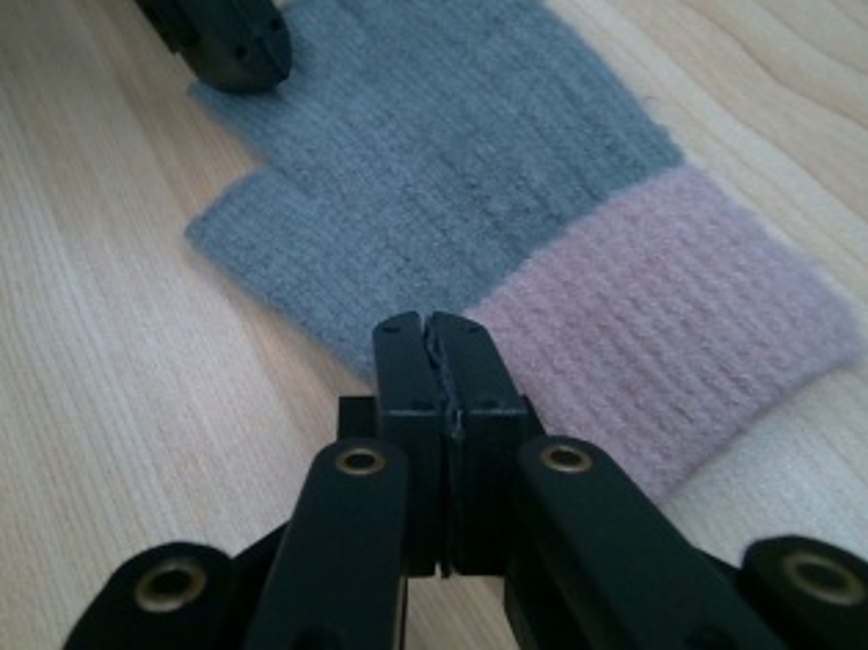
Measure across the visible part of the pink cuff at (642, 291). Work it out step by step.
True span ~ 5.1 cm
Edges: (588, 217), (742, 429)
Span in pixels = sqrt((742 - 588)**2 + (429 - 217)**2) = 262 px
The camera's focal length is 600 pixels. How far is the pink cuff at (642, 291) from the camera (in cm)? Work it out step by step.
Depth = focal length * true span / span in pixels = 600 * 5.1 / 262 = 11.7 cm
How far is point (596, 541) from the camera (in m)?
0.06
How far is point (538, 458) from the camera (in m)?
0.07
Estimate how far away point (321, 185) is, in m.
0.14
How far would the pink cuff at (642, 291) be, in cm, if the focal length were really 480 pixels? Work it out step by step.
Depth = focal length * true span / span in pixels = 480 * 5.1 / 262 = 9.3 cm
